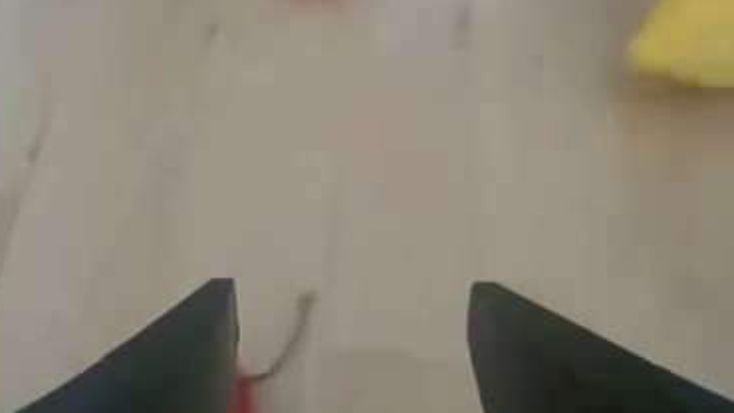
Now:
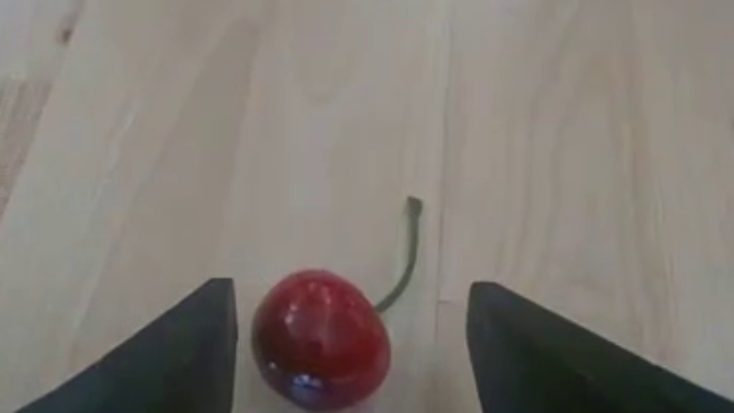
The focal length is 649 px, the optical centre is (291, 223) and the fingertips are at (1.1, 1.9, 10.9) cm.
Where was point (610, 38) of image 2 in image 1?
[461, 133]
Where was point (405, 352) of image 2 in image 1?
[295, 406]
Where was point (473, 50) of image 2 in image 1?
[355, 151]
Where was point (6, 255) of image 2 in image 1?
out of view
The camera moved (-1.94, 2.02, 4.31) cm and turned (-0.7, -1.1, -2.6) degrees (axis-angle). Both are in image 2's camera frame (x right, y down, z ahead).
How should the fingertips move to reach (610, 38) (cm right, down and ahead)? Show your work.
Same point in image 1: (461, 133)
Lens distortion: small
Corrected for the turn = (461, 133) rotated by (0.7, 1.1, 2.6) degrees = (479, 133)
Shift in x = 479 - 610 = -131 px
Pixels from centre = 479 - 291 = 188 px
Depth = (focal length · move right - pixels from centre · move ahead) / shift = (649 · (-1.94) - 188 · 4.31) / (-131) = (-1259.06 - 810.28) / (-131) = -2069.34 / (-131) = 15.8 cm
Right of the camera = (x - centre x) · depth / focal length = (610 - 291) · 15.8 / 649 = 7.8 cm
Down from the camera = (y - centre y) · depth / focal length = (38 - 223) · 15.8 / 649 = -4.5 cm
Offset = (right, down, depth) - fingertips = (7.8, -4.5, 15.8) - (1.1, 1.9, 10.9) = (6.7, -6.4, 4.9) cm
Would the fingertips close on that exact spot? no
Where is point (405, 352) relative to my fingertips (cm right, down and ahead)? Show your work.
Same point in image 1: (295, 406)
Lens distortion: small
Corrected for the turn = (295, 406) rotated by (0.7, 1.1, 2.6) degrees = (299, 398)
Shift in x = 299 - 405 = -106 px
Pixels from centre = 299 - 291 = 8 px
Depth = (focal length · move right - pixels from centre · move ahead) / shift = (649 · (-1.94) - 8 · 4.31) / (-106) = (-1259.06 - 34.48) / (-106) = -1293.54 / (-106) = 12.2 cm
Right of the camera = (x - centre x) · depth / focal length = (405 - 291) · 12.2 / 649 = 2.1 cm
Down from the camera = (y - centre y) · depth / focal length = (352 - 223) · 12.2 / 649 = 2.4 cm
Offset = (right, down, depth) - fingertips = (2.1, 2.4, 12.2) - (1.1, 1.9, 10.9) = (1.0, 0.5, 1.3) cm
Would the fingertips close on that exact spot? maybe
